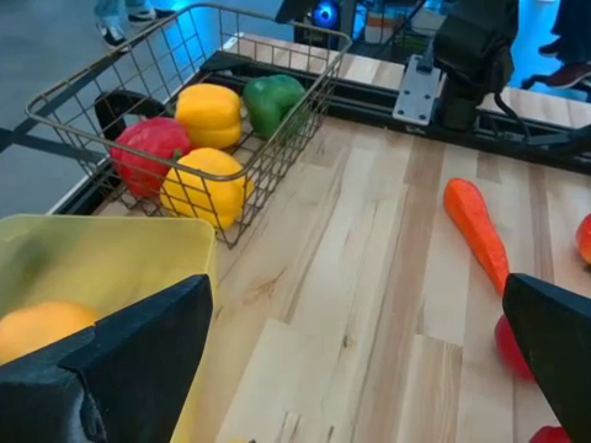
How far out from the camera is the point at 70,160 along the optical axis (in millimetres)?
1782

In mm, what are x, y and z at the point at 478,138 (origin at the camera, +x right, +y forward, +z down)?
(245, 519, -111)

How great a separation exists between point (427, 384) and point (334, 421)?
0.278 ft

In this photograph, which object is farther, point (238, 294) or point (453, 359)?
point (238, 294)

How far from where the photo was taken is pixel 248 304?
0.376m

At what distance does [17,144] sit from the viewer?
1856 mm

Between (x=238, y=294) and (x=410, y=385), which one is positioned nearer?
(x=410, y=385)

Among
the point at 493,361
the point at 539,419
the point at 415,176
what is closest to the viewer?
the point at 539,419

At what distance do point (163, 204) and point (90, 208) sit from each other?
0.091 meters

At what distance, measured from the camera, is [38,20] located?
2.736 metres

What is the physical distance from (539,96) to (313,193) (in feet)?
1.436

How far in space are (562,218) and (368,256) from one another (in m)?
0.244

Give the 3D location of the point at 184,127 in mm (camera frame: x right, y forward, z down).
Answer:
(-122, 449, -104)

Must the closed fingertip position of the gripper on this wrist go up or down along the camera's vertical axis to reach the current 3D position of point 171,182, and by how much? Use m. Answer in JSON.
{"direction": "up", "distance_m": 0.057}

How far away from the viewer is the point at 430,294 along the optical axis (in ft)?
1.251

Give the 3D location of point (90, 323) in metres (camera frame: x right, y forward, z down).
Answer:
(-0.159, 0.319, 0.079)

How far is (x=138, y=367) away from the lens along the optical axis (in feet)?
0.245

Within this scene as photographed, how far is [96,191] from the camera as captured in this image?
45.6cm

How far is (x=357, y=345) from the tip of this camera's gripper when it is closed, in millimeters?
259

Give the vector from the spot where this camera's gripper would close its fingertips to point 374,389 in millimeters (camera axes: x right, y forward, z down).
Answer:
(49, 215, 119)

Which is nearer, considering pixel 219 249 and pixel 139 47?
pixel 219 249

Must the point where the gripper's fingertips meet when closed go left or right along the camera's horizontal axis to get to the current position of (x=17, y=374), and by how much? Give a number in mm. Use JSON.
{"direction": "left", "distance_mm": 58}

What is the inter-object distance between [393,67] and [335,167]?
0.279 metres

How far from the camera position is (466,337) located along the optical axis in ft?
1.155

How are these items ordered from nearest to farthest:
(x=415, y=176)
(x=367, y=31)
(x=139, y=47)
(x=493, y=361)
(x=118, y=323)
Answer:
1. (x=118, y=323)
2. (x=493, y=361)
3. (x=415, y=176)
4. (x=367, y=31)
5. (x=139, y=47)

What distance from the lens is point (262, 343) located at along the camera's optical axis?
1.150 feet

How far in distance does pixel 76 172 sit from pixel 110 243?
5.103 feet
